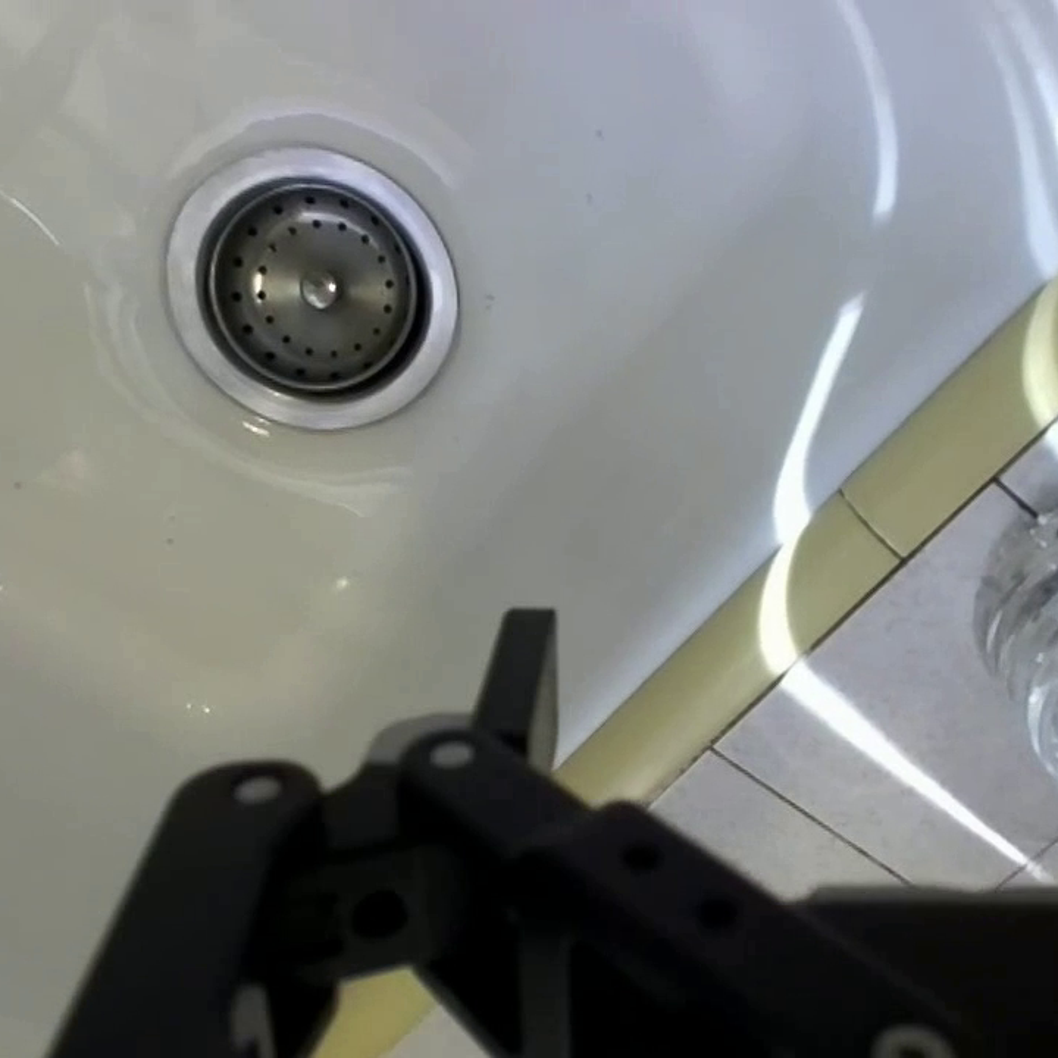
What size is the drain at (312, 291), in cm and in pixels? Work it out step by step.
Real size ≈ 11.0 cm
Endpoints: (247, 159), (376, 418)
Apparent size = √((376 - 247)² + (418 - 159)²) = 289 px
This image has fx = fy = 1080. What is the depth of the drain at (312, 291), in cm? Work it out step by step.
Distance from the camera = focal length · real size / apparent size = 1080 · 11.0 / 289 = 41.1 cm
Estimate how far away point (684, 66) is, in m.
0.378
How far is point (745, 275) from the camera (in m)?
0.395
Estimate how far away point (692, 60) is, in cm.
37.6
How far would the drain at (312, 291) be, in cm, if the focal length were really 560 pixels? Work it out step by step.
Distance from the camera = focal length · real size / apparent size = 560 · 11.0 / 289 = 21.3 cm
